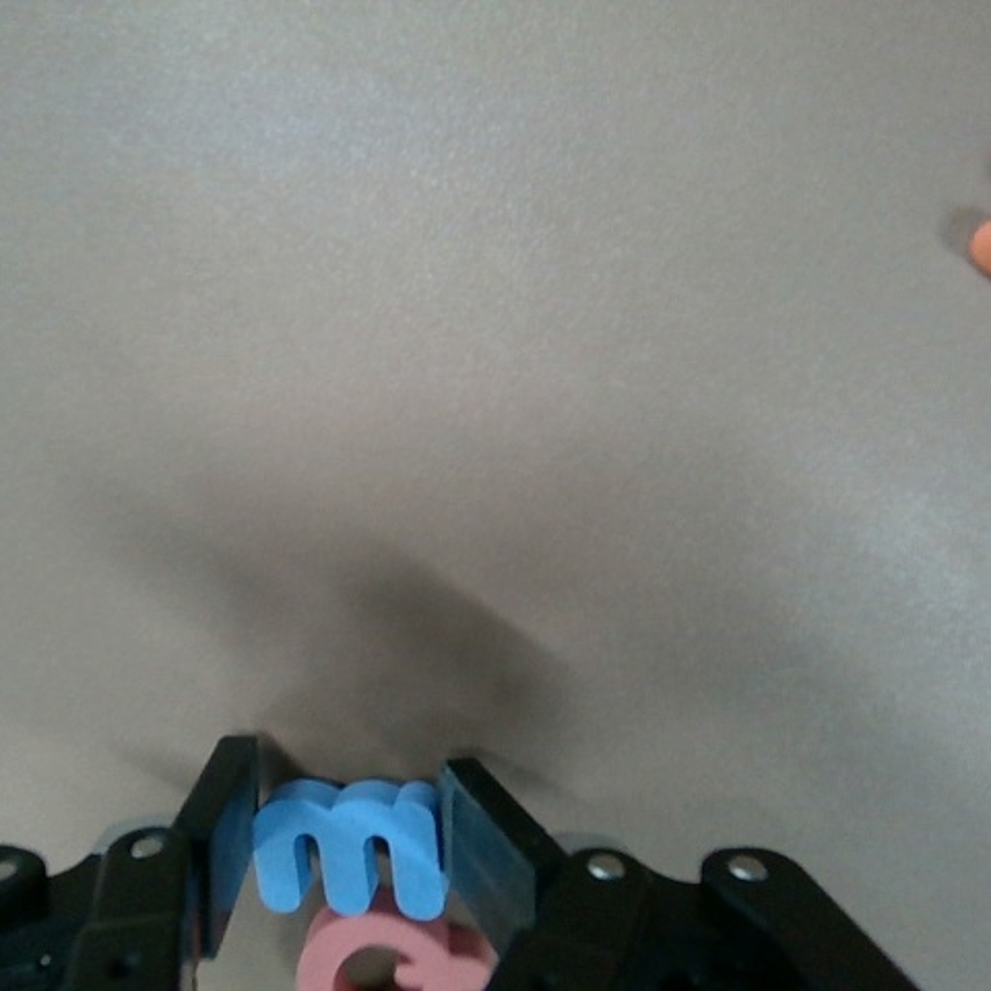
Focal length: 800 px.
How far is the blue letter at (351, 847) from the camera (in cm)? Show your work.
Real size ≈ 2.6 cm
Opposite edges: (348, 916), (354, 782)
Apparent size = √((354 - 348)² + (916 - 782)²) = 134 px
Distance = focal length · real size / apparent size = 800 · 2.6 / 134 = 15.5 cm
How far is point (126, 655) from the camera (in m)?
0.157
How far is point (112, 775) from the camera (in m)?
0.162
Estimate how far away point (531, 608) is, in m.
0.149
